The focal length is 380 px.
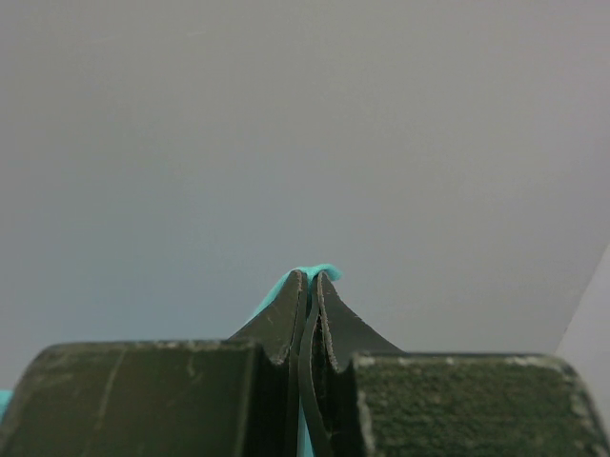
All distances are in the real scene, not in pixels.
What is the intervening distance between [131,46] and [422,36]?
30.4 centimetres

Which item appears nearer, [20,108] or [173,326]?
[20,108]

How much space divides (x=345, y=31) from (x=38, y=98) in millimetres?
332

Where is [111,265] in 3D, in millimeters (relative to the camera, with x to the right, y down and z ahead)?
(-256, 39, 473)

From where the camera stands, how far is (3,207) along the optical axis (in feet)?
1.426

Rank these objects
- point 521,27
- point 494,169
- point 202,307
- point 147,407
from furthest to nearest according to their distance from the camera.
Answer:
point 202,307 → point 494,169 → point 521,27 → point 147,407

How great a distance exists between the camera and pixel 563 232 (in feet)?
1.609

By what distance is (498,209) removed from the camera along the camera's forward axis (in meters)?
0.474

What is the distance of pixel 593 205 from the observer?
18.76 inches

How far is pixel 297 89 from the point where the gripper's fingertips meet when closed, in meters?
0.312

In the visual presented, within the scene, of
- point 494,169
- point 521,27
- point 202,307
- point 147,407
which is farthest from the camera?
point 202,307

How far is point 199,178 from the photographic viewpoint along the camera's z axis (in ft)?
1.437

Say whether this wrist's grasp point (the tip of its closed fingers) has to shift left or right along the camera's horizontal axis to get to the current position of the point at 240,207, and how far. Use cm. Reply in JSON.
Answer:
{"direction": "left", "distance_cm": 8.6}

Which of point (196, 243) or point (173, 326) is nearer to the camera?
point (196, 243)

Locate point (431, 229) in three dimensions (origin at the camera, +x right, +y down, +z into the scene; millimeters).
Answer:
(152, -6, 482)

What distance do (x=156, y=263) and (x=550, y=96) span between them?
0.511 meters

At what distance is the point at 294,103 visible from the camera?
16.23 inches

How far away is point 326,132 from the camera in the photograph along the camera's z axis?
0.427 m

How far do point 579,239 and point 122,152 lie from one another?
586 mm

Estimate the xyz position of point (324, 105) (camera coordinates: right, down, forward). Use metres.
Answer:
(0.013, -0.143, 0.415)

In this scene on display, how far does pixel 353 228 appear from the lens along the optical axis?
0.476 meters

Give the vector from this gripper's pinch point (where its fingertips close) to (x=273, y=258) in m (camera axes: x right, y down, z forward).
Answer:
(-0.050, 0.013, 0.337)

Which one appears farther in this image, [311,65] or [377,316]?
[377,316]

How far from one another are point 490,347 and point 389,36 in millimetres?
461

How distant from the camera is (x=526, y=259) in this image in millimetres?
505

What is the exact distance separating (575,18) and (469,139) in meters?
0.156

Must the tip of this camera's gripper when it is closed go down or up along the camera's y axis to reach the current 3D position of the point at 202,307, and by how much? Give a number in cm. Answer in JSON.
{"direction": "down", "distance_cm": 8.2}
